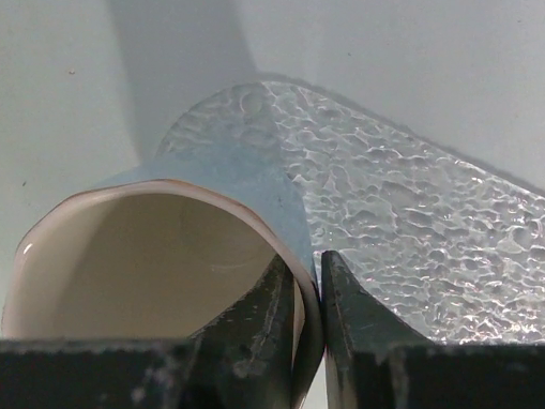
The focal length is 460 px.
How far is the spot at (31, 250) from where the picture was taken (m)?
0.119

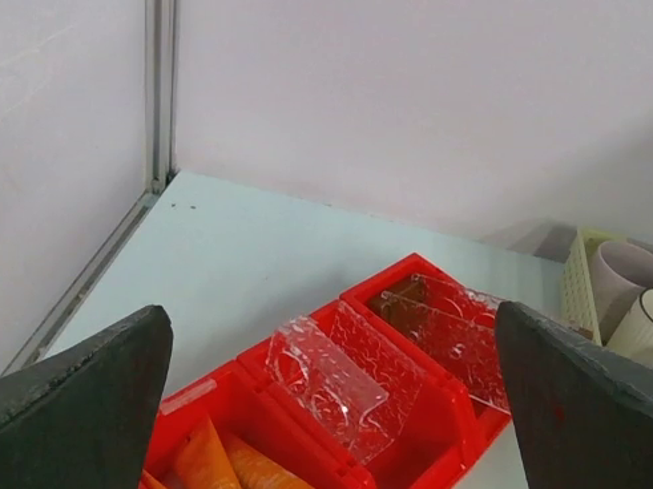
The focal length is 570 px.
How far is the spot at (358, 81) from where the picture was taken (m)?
0.700

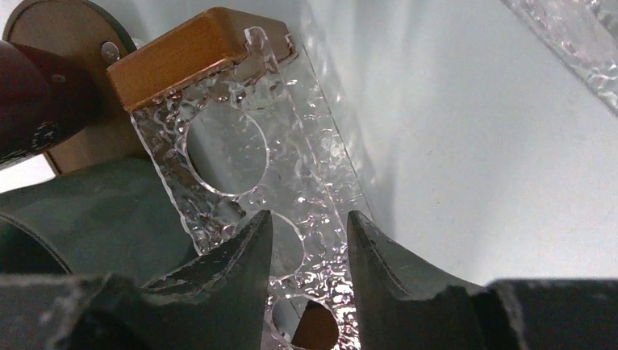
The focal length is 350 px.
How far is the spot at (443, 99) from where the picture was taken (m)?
0.181

